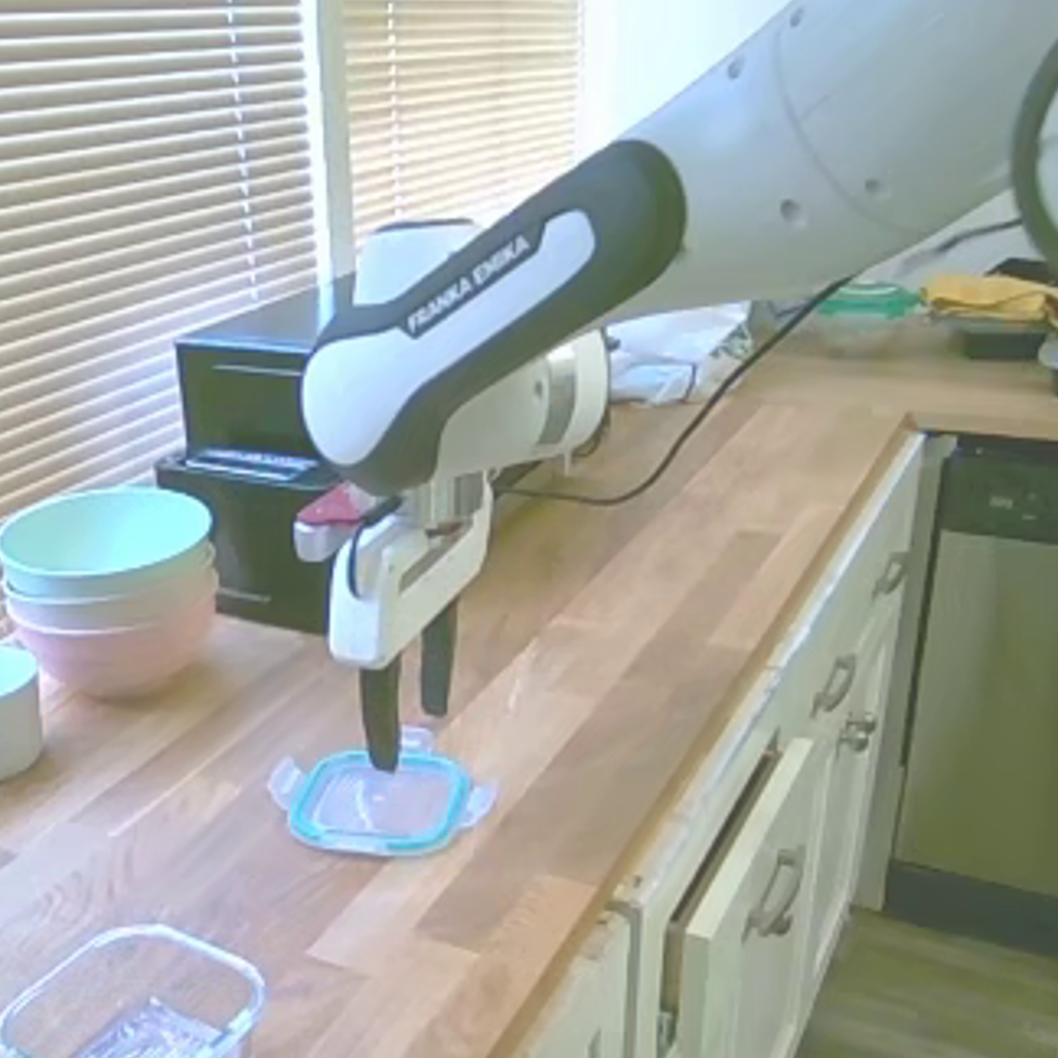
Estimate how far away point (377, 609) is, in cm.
76.6
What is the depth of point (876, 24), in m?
0.45
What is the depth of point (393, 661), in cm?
82.4
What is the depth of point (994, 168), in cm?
45.8
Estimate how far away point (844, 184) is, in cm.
48.1
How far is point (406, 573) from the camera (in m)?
0.80
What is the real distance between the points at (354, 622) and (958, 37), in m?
0.44
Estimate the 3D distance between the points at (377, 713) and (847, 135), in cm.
47.0
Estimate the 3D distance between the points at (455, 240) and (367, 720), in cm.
30.9
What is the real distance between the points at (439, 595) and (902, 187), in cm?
43.1
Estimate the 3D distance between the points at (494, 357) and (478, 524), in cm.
32.7
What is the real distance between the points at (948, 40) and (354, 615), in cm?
43.3
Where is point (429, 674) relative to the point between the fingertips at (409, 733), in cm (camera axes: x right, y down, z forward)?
1.5, -4.2, 2.1
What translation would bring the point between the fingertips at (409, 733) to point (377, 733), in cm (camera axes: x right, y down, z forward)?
-2.5, -0.3, -5.2
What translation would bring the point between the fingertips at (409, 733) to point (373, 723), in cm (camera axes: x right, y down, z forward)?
-2.7, -0.9, -5.6
